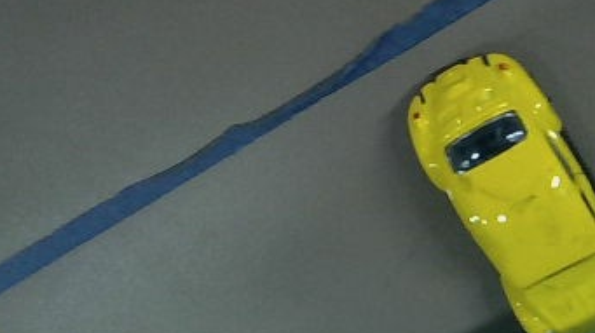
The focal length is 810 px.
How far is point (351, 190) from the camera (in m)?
0.288
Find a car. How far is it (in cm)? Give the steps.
Location: (491, 145)
Edges: (470, 233), (580, 166)
Size in the image = √((580 - 470)² + (233 - 166)²) = 129 px
True size ≈ 4.0 cm
Distance from the camera = focal length × true size / size in the image = 810 × 4.0 / 129 = 25.1 cm
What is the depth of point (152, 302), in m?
0.310
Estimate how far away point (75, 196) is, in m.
0.300
